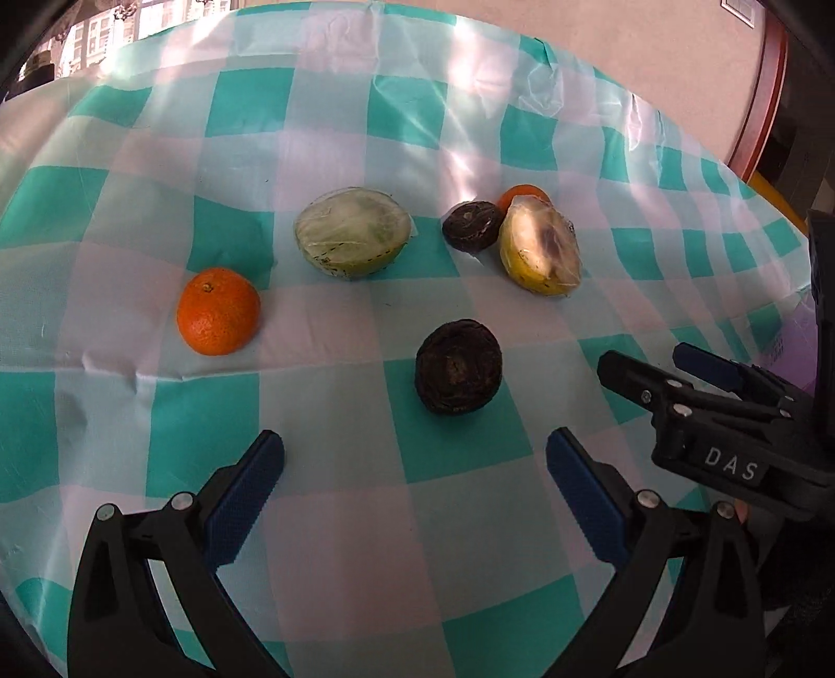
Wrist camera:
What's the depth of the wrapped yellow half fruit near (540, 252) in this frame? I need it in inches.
Somewhere near 6.7 in.
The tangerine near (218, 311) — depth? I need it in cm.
Maybe 11.6 cm.
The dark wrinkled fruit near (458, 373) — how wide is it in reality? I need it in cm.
My estimate is 3.5 cm.
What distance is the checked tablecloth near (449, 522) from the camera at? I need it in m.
About 0.106 m.
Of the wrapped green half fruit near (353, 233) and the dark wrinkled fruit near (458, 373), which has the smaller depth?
The dark wrinkled fruit is nearer the lens.
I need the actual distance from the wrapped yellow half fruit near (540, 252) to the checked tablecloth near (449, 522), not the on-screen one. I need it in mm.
roughly 147 mm
